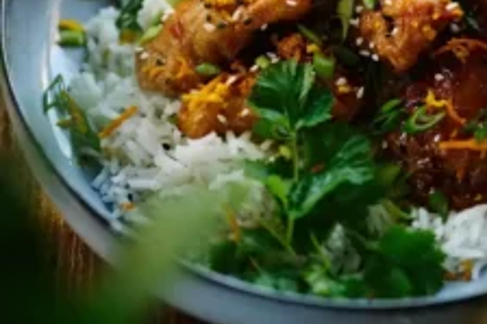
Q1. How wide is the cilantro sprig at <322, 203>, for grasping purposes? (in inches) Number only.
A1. 2.3

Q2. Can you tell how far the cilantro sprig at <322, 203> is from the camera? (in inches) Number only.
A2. 22.6

